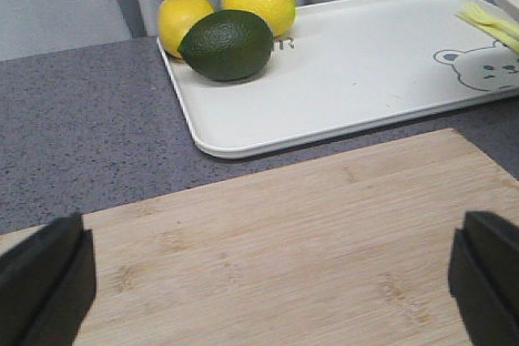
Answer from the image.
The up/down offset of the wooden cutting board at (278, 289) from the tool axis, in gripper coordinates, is 107 millimeters down.
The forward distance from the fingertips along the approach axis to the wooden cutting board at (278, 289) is 137 millimeters.
